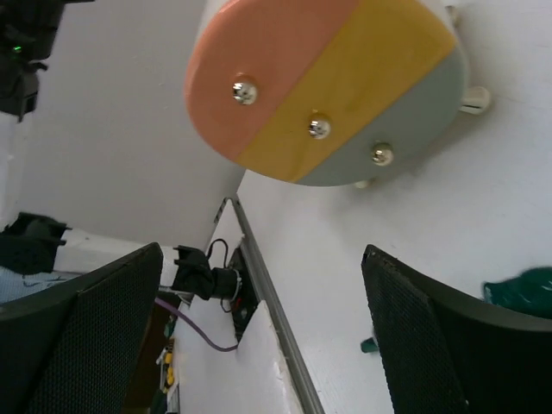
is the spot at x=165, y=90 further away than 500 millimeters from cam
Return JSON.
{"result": true}
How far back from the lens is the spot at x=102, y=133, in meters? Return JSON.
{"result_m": 0.800}
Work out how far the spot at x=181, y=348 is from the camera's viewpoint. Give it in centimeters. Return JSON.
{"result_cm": 102.7}
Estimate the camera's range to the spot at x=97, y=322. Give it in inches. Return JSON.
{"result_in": 3.7}
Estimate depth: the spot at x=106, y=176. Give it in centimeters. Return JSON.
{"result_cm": 84.8}
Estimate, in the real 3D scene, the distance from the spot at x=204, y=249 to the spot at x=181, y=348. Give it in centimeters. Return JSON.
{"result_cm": 31.1}
